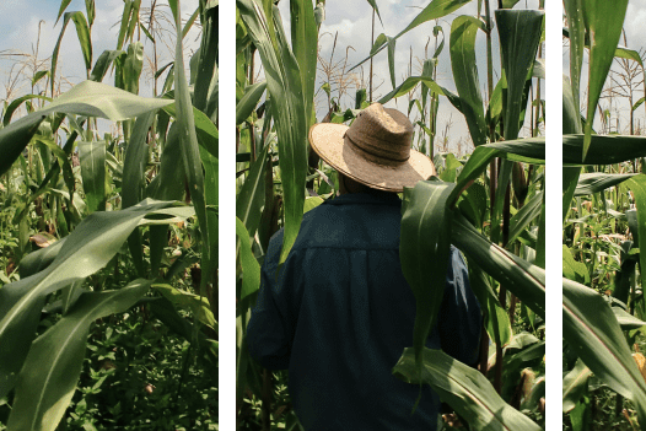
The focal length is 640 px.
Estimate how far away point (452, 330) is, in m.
1.603
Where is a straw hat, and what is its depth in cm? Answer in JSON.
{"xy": [373, 149], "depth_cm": 163.7}
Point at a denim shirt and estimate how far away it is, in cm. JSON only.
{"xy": [359, 349], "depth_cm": 157.1}
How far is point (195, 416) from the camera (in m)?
2.043
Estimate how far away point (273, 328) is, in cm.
158.1
